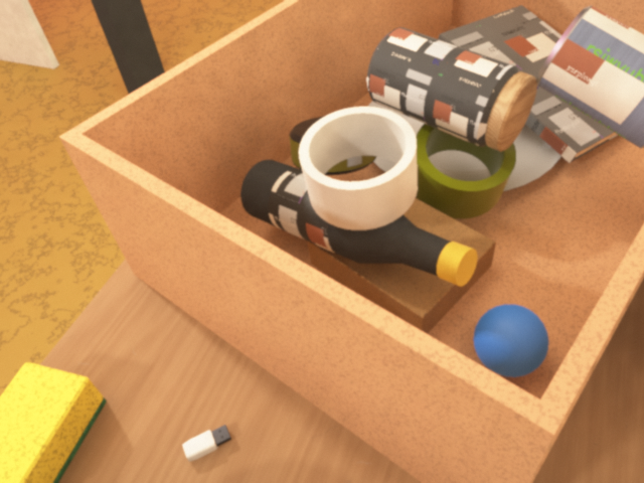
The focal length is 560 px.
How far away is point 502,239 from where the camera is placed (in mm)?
548

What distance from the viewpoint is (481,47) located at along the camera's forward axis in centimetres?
66.2

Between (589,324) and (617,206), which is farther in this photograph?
(617,206)

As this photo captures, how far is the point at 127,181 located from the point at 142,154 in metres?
0.098

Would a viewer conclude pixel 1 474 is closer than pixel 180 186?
Yes

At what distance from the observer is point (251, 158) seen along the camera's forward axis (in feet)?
2.009

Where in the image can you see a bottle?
(384,244)

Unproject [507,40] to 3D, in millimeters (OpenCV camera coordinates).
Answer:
(226, -244, 678)

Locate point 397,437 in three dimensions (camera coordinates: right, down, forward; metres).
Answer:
(0.051, 0.132, 0.378)

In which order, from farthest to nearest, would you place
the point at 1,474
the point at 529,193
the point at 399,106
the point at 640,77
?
the point at 529,193 > the point at 399,106 > the point at 640,77 > the point at 1,474

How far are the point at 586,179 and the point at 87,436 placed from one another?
53.7cm

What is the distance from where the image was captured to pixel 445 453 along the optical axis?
34.3 cm

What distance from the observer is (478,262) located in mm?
492

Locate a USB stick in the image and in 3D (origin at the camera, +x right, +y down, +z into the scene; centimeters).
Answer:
(206, 443), at (-8.8, 15.4, 43.2)

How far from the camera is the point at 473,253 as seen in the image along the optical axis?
1.379 feet

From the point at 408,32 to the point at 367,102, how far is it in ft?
0.665

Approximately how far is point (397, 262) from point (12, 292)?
4.813 ft

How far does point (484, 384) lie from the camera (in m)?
0.269

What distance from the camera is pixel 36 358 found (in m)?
1.432
